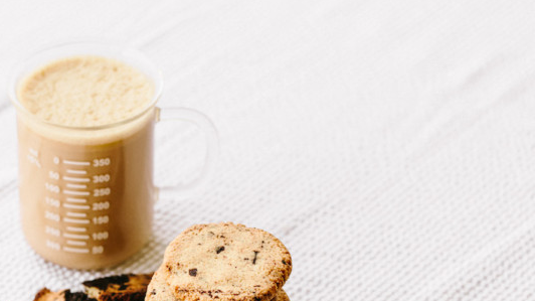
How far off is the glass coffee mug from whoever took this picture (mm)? Roughly 696 millimetres.
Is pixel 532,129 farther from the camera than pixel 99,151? Yes
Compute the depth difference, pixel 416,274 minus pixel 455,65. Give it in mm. I'd say -161 millimetres.
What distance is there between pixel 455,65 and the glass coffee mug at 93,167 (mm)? About 336 millimetres.
